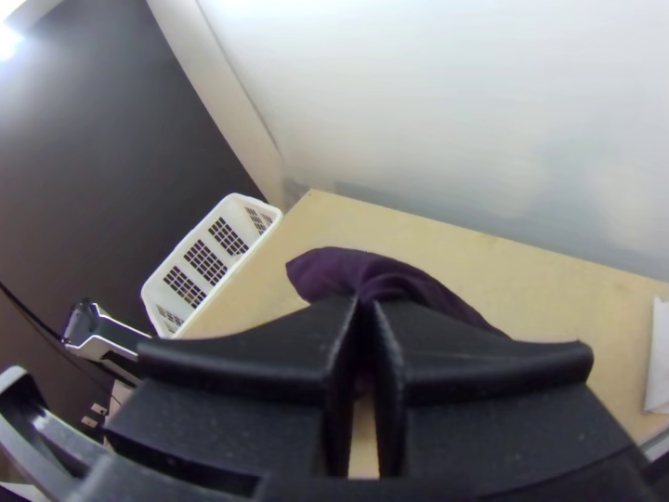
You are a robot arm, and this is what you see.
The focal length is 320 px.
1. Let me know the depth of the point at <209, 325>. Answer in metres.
0.807
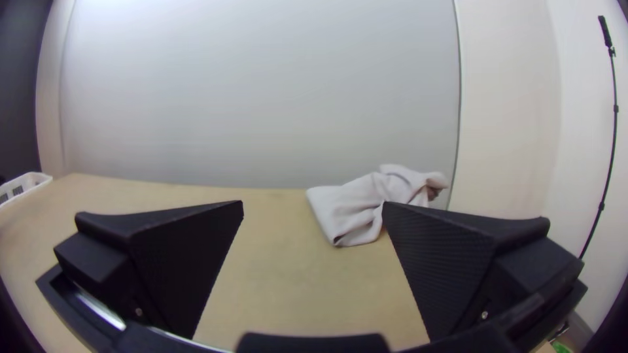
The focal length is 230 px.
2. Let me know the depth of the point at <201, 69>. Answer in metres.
0.614
